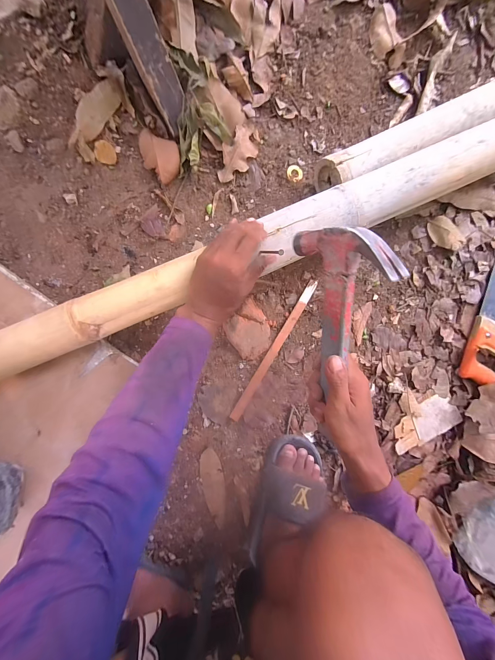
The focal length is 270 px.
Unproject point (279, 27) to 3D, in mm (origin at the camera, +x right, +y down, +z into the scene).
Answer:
(59, -559, 497)

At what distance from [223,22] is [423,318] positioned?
66.3 cm

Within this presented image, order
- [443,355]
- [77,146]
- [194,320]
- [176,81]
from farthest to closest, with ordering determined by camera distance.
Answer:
[443,355], [77,146], [176,81], [194,320]

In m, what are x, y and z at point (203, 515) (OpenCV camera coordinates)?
(-0.087, 0.362, 0.526)

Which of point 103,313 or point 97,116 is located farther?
point 97,116

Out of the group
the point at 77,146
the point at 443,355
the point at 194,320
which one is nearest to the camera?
the point at 194,320

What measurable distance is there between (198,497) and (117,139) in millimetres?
691

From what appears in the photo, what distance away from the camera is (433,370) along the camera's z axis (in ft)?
1.789

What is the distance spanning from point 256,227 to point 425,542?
430 millimetres

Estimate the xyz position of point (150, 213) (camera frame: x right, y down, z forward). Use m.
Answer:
(-0.178, -0.215, 0.494)

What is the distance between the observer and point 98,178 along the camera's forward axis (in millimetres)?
493

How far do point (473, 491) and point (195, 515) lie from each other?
536 mm

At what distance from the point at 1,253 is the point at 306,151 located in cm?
59.7

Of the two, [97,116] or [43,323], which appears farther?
[97,116]

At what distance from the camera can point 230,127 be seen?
1.611 feet

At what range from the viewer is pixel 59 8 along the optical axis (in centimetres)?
46.9

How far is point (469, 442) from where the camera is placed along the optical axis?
1.720 feet

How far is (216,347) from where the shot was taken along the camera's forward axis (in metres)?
0.508

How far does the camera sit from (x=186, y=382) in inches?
13.53

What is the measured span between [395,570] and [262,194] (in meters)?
0.544

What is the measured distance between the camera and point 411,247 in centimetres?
54.4

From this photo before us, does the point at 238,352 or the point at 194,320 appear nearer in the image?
the point at 194,320

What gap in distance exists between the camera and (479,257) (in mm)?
542
